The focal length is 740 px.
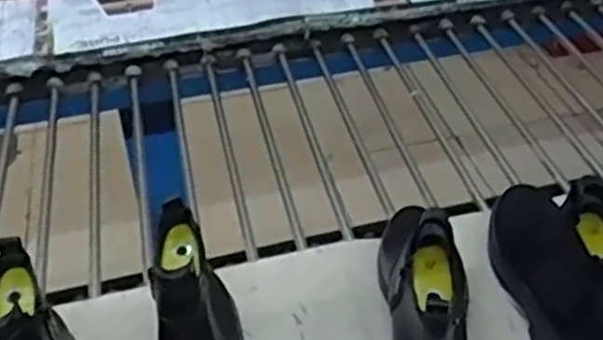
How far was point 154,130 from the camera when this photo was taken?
112.8 centimetres

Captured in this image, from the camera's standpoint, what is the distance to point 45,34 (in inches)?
46.52

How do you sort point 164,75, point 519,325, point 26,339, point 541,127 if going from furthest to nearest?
point 164,75 > point 541,127 > point 519,325 > point 26,339

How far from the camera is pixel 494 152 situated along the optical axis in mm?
1006

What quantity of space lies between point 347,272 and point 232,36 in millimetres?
501

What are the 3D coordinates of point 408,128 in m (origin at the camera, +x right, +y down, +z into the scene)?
(0.151, -0.059, 1.039)

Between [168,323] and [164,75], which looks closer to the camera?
[168,323]

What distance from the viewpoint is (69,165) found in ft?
3.614

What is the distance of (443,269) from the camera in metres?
0.656

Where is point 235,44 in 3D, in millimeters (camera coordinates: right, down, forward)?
(-104, -200, 1178)

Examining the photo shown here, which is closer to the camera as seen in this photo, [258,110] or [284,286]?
[284,286]

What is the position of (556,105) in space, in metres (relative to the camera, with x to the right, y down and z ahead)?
(0.369, -0.094, 1.053)

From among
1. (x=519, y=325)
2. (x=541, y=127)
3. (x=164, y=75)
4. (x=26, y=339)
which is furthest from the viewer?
(x=164, y=75)

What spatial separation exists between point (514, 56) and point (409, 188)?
347mm

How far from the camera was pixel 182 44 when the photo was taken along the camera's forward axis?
1152 millimetres

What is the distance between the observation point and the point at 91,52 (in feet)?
3.764

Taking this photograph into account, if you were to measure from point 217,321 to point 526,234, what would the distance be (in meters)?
0.348

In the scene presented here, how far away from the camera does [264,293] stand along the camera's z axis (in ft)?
2.638

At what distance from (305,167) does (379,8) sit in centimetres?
35.1

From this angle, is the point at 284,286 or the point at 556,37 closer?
the point at 284,286

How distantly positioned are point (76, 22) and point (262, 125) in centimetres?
37.6

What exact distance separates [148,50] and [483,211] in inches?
22.44

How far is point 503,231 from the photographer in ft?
2.685
